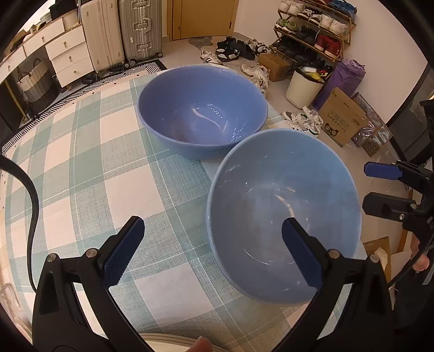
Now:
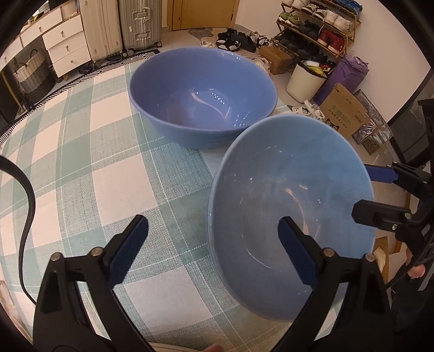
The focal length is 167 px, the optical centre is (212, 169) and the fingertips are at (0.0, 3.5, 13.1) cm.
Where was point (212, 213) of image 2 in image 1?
[210, 216]
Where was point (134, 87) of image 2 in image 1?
[141, 105]
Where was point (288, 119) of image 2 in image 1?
[277, 133]
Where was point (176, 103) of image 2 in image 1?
[179, 119]
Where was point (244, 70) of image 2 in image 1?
[239, 86]
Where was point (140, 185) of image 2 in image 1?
[149, 192]
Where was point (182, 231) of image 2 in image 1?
[187, 232]
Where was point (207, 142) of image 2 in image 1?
[208, 153]
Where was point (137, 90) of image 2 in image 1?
[144, 107]
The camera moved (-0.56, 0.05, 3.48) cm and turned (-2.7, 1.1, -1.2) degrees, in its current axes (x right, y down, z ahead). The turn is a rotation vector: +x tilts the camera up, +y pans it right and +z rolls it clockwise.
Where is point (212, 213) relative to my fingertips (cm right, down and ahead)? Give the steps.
Match in image 1: (210, 216)
Lens distortion: small
With the camera's turn undone = (210, 216) rotated by (2.7, -1.1, 1.2) degrees = (206, 208)
Disparity in x = 206 - 212 = -6 px, too small to triangulate
Depth by eye ≈ 12.9 cm
Right of the camera = (x - centre x) · depth / focal length = (212 - 212) · 12.9 / 167 = 0.0 cm
Down from the camera = (y - centre y) · depth / focal length = (213 - 169) · 12.9 / 167 = 3.4 cm
Offset = (right, down, depth) - fingertips = (0.0, 3.4, 12.9) - (0.0, 3.5, 13.1) = (0.0, -0.1, -0.2) cm
Would closing now pinch that exact spot? yes
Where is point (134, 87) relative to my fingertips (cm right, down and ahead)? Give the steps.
Match in image 1: (141, 105)
Lens distortion: too large to triangulate
Depth by eye ≈ 19.0 cm
Right of the camera ≈ -10.8 cm
Down from the camera ≈ -11.3 cm
Offset = (right, down, depth) - fingertips = (-10.8, -11.3, 19.0) - (0.0, 3.5, 13.1) = (-10.8, -14.8, 5.9) cm
Would closing now pinch that exact spot? no
